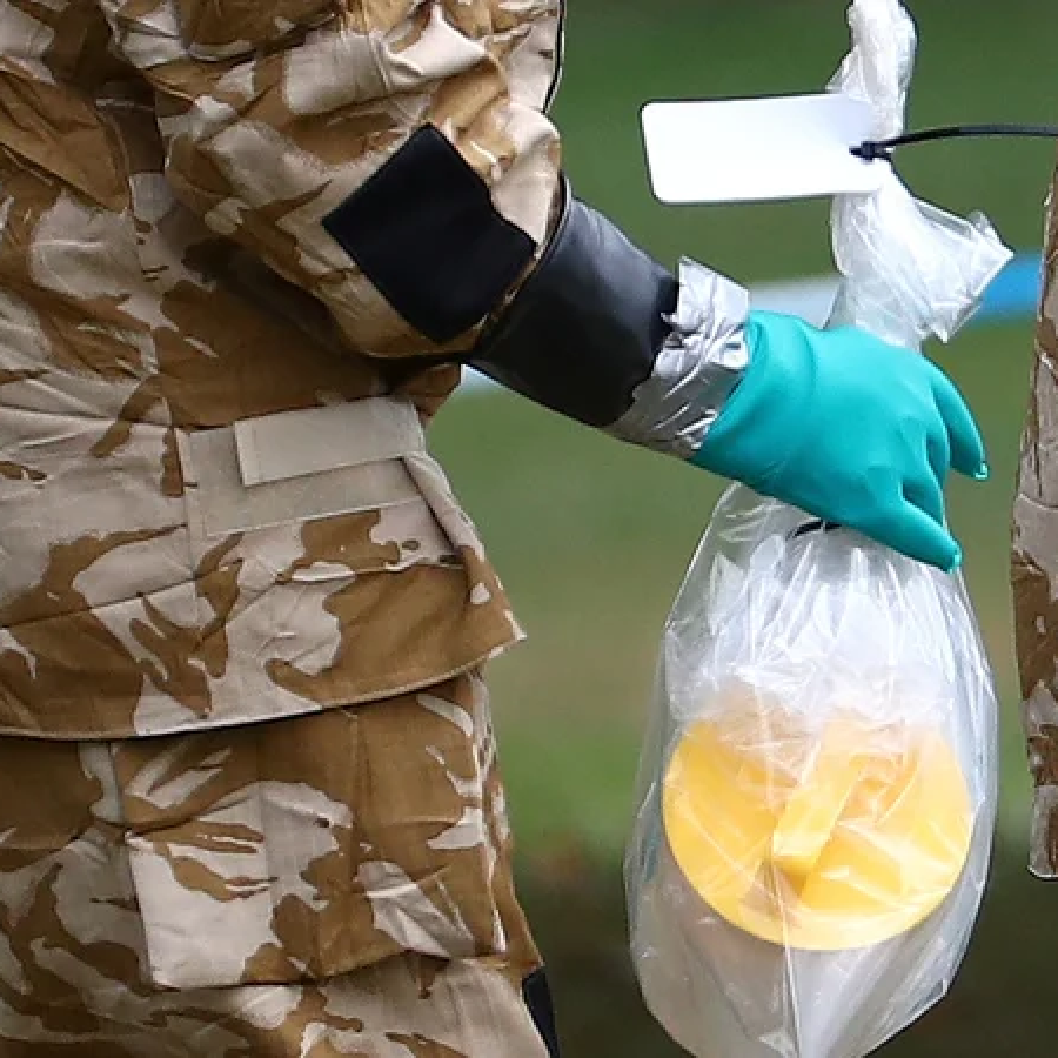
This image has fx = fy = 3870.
The estimate for the length of the grey taped sleeve at column 692, row 367 is 0.09 meters.
The width of the yellow plastic lid is 0.16 meters.
Width-wise, the teal rubber glove comes in at 0.10 meters.
To fit around the white tag at column 760, row 149, the fingers should spread 0.05 meters.
The longest side of the white tag at column 760, row 149 is approximately 0.12 meters.
